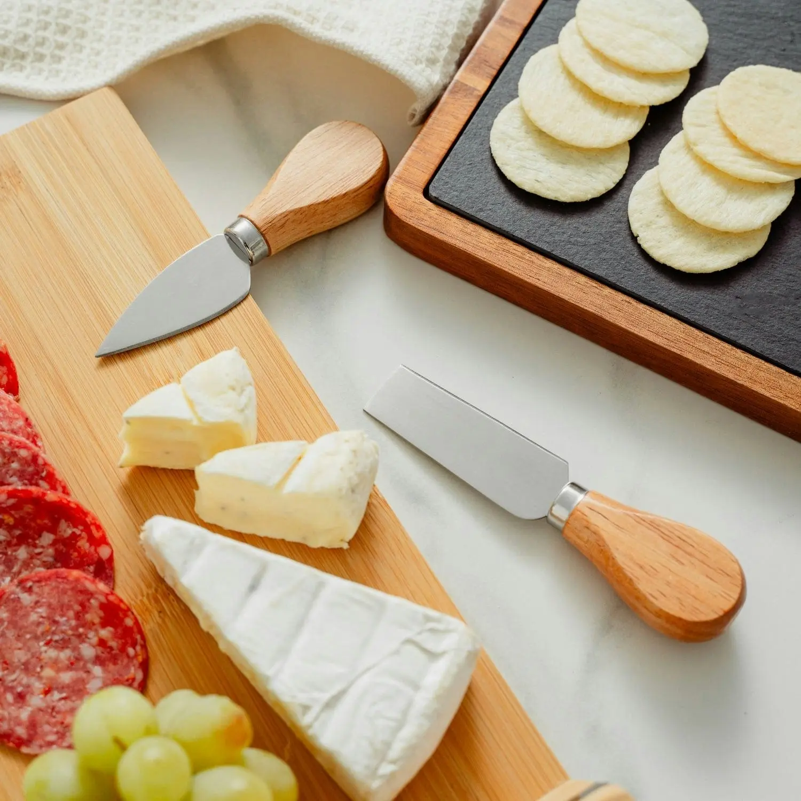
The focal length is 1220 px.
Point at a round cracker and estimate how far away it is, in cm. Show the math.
Location: (685, 232)
Edge pixels: (629, 206), (749, 258)
Size in the image = √((749 - 629)² + (258 - 206)²) = 131 px
Real size ≈ 4.3 cm
Distance = focal length · real size / size in the image = 1220 · 4.3 / 131 = 40.0 cm
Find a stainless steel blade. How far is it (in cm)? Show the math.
Location: (470, 444)
Edge pixels: (381, 387), (555, 496)
Size in the image = √((555 - 381)² + (496 - 387)²) = 205 px
Real size ≈ 6.6 cm
Distance = focal length · real size / size in the image = 1220 · 6.6 / 205 = 39.3 cm
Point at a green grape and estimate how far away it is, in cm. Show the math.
Location: (206, 729)
Edge pixels: (157, 711), (248, 745)
Size in the image = √((248 - 157)² + (745 - 711)²) = 97 px
Real size ≈ 2.5 cm
Distance = focal length · real size / size in the image = 1220 · 2.5 / 97 = 31.4 cm
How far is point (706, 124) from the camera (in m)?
0.405
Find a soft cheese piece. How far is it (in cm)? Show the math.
Location: (291, 488)
Edge pixels: (196, 496), (374, 480)
Size in the image = √((374 - 196)² + (496 - 480)²) = 179 px
Real size ≈ 5.3 cm
Distance = focal length · real size / size in the image = 1220 · 5.3 / 179 = 36.1 cm
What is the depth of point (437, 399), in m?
0.396
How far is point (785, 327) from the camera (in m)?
0.397
